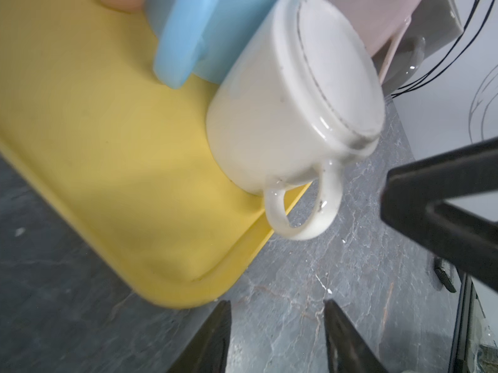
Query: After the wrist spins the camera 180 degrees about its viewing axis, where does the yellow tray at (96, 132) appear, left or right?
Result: right
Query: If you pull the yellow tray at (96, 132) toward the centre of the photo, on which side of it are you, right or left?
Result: right
